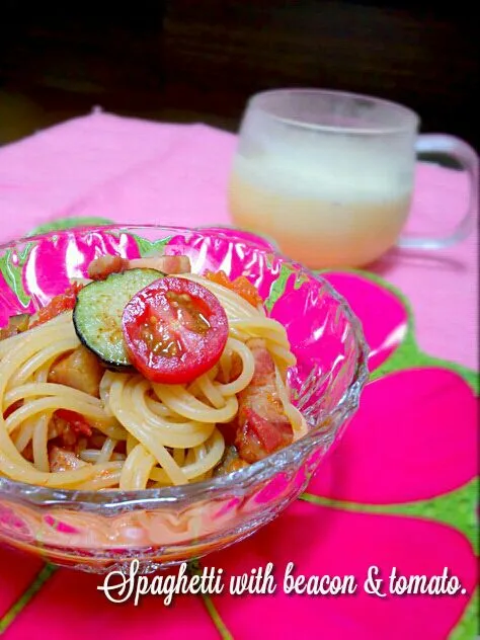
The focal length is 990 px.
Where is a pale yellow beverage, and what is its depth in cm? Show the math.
Pixel: (320, 204)
Opposite edges: (229, 189), (405, 216)
Apparent size = sqrt((405 - 229)**2 + (216 - 189)**2) = 178 px
Physical size ~ 7.8 cm
Depth = focal length * physical size / apparent size = 990 * 7.8 / 178 = 43.4 cm
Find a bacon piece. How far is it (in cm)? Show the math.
Pixel: (261, 410)
Opposite edges: (260, 459), (261, 339)
Apparent size = sqrt((261 - 260)**2 + (459 - 339)**2) = 120 px
Physical size ~ 3.6 cm
Depth = focal length * physical size / apparent size = 990 * 3.6 / 120 = 29.7 cm
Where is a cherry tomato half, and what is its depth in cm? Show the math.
Pixel: (174, 330)
Opposite edges: (151, 380), (196, 283)
Apparent size = sqrt((196 - 151)**2 + (380 - 283)**2) = 107 px
Physical size ~ 3.2 cm
Depth = focal length * physical size / apparent size = 990 * 3.2 / 107 = 29.6 cm
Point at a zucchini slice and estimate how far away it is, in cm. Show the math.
Pixel: (108, 313)
Opposite edges: (93, 352), (127, 270)
Apparent size = sqrt((127 - 93)**2 + (352 - 270)**2) = 89 px
Physical size ~ 2.7 cm
Depth = focal length * physical size / apparent size = 990 * 2.7 / 89 = 30.0 cm
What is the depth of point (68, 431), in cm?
30.8
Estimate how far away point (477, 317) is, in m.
0.422
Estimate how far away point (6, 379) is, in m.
0.309
